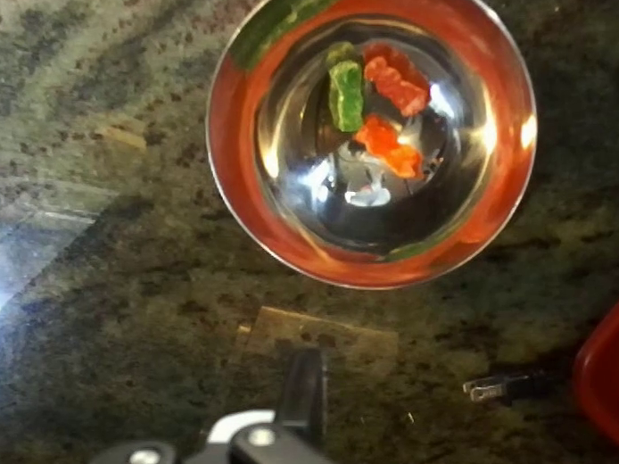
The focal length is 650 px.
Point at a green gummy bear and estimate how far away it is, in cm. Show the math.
Pixel: (346, 78)
Endpoints: (346, 61), (346, 131)
Span in the image = 131 - 61 = 70 px
Actual span ≈ 2.9 cm
Distance from the camera = focal length * actual span / span in the image = 650 * 2.9 / 70 = 26.9 cm
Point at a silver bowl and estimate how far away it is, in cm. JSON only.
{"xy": [370, 229], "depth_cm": 30.4}
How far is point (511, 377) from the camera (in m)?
0.369
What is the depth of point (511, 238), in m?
0.326
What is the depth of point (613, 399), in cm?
35.9
